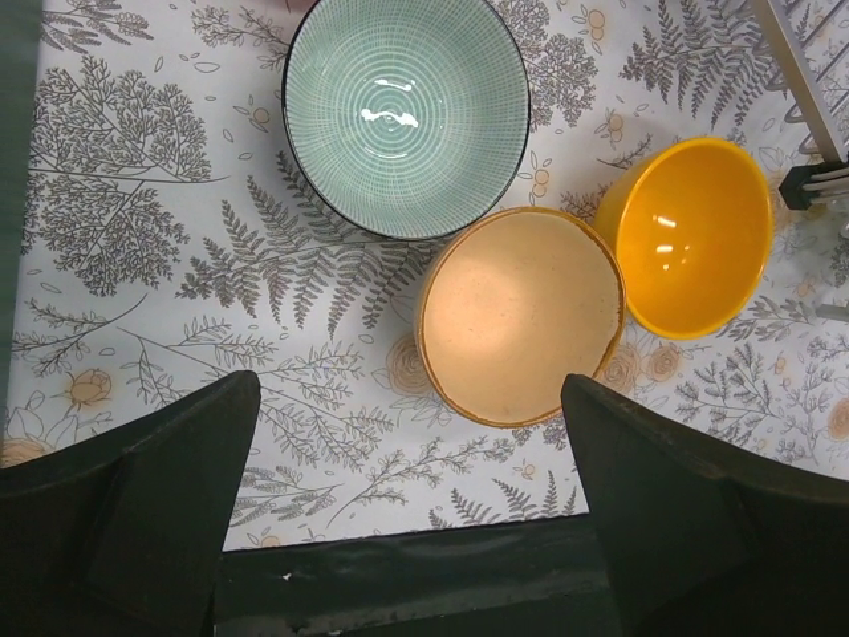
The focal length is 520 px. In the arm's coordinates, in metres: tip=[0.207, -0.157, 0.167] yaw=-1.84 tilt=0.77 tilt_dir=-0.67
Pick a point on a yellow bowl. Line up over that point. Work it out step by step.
Yellow bowl: pixel (685, 219)
Going straight down, the gripper lands at: (316, 310)
Offset right in the picture ≈ 0.222 m
Offset up in the picture ≈ 0.050 m
Picture right, in the arm's axes = (cos(yaw), sin(yaw)) = (cos(-1.84), sin(-1.84)) = (-0.266, -0.964)
Picture up, in the arm's axes = (-sin(yaw), cos(yaw)) = (0.964, -0.266)
Move = offset right · picture right + offset up · picture up = 0.222 · (-0.266, -0.964) + 0.050 · (0.964, -0.266) = (-0.011, -0.227) m
Goal = tip + move = (0.207, -0.157) + (-0.011, -0.227) = (0.196, -0.384) m
Length of the move = √((-0.011)² + (-0.227)²) = 0.227 m
Lined up already (within 0.02 m)? 0.227 ≥ 0.02, so no
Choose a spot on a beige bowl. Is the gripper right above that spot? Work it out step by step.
Beige bowl: pixel (523, 297)
Going straight down, the gripper lands at: (316, 310)
Offset right in the picture ≈ 0.118 m
Offset up in the picture ≈ 0.004 m
Picture right, in the arm's axes = (cos(yaw), sin(yaw)) = (cos(-1.84), sin(-1.84)) = (-0.266, -0.964)
Picture up, in the arm's axes = (-sin(yaw), cos(yaw)) = (0.964, -0.266)
Move = offset right · picture right + offset up · picture up = 0.118 · (-0.266, -0.964) + 0.004 · (0.964, -0.266) = (-0.028, -0.115) m
Goal = tip + move = (0.207, -0.157) + (-0.028, -0.115) = (0.179, -0.272) m
Length of the move = √((-0.028)² + (-0.115)²) = 0.118 m
Lined up (within 0.02 m)? 0.118 ≥ 0.02, so no
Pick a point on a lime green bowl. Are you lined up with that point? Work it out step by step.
Lime green bowl: pixel (407, 105)
Going straight down, the gripper lands at: (316, 310)
Offset right in the picture ≈ 0.044 m
Offset up in the picture ≈ 0.104 m
Picture right, in the arm's axes = (cos(yaw), sin(yaw)) = (cos(-1.84), sin(-1.84)) = (-0.266, -0.964)
Picture up, in the arm's axes = (-sin(yaw), cos(yaw)) = (0.964, -0.266)
Move = offset right · picture right + offset up · picture up = 0.044 · (-0.266, -0.964) + 0.104 · (0.964, -0.266) = (0.089, -0.070) m
Goal = tip + move = (0.207, -0.157) + (0.089, -0.070) = (0.296, -0.227) m
Length of the move = √(0.089² + (-0.070)²) = 0.113 m
Lined up (within 0.02 m)? 0.113 ≥ 0.02, so no
